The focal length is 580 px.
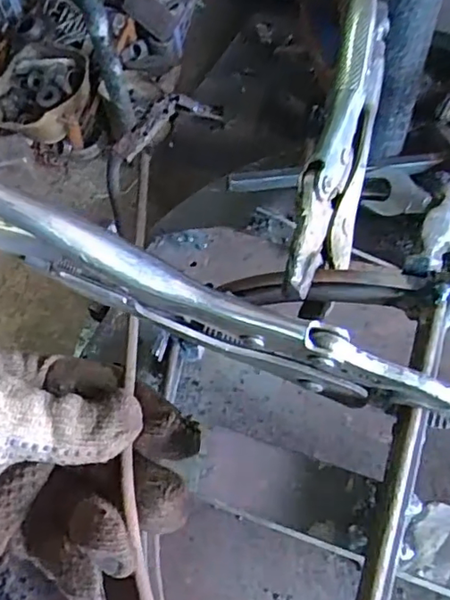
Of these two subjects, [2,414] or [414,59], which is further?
[414,59]

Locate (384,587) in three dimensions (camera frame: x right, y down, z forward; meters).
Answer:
(0.051, 0.093, 0.192)

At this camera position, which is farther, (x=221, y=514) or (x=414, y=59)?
(x=414, y=59)

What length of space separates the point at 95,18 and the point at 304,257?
1159 millimetres

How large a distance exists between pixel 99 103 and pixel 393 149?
1288 millimetres

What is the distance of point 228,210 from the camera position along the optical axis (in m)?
0.46

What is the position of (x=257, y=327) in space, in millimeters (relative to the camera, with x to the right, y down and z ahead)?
(11, 9, 196)

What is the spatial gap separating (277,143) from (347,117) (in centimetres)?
22.6

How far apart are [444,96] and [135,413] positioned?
15.33 inches

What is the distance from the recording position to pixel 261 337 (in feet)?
0.65

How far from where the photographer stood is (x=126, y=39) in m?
1.71

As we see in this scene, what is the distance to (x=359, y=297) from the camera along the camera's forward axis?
23.9cm

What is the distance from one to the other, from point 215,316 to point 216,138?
1.150 ft

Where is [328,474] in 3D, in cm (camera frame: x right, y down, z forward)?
(3.7, 6.3, 21.5)

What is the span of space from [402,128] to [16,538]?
359mm

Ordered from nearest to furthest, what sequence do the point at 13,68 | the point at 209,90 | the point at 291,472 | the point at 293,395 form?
the point at 291,472
the point at 293,395
the point at 209,90
the point at 13,68

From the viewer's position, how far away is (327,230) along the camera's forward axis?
0.852 ft

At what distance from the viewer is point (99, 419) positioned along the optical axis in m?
0.23

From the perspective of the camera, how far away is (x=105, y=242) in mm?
187

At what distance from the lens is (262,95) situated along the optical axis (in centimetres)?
55.0

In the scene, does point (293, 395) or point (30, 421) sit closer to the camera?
point (30, 421)

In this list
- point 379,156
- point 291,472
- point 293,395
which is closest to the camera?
point 291,472

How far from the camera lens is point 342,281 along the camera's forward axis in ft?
0.79
